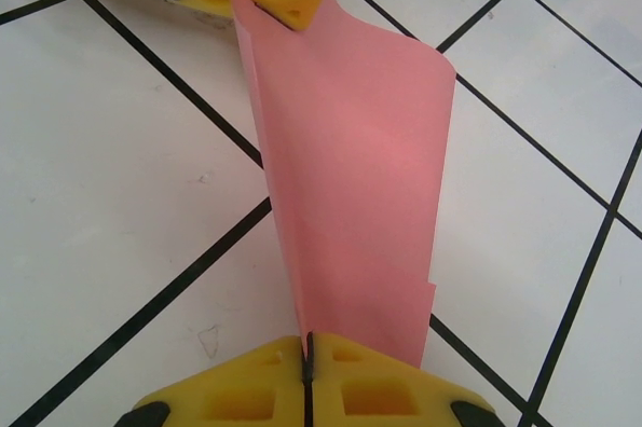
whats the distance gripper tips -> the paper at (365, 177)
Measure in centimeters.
6.5 cm
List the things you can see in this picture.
A sheet of pink paper, yellow gripper jaws at the bottom, another yellow object at the top, and a white surface with black lines.
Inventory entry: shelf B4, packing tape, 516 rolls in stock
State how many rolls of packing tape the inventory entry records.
516 rolls
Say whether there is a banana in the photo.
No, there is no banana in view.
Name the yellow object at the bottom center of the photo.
A yellow robot gripper
